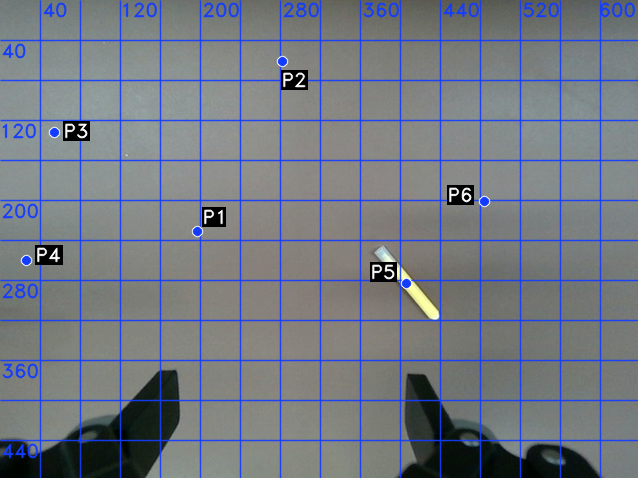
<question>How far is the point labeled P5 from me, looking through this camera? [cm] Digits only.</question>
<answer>53.3</answer>
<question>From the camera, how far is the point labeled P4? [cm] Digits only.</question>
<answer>51.6</answer>
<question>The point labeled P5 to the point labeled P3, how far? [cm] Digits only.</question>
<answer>49.6</answer>
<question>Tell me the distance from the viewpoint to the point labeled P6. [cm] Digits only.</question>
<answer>51.7</answer>
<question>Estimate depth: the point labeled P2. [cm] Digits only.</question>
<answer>47.0</answer>
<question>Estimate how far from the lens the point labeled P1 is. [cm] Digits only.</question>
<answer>51.4</answer>
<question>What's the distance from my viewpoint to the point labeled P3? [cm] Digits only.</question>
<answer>48.0</answer>
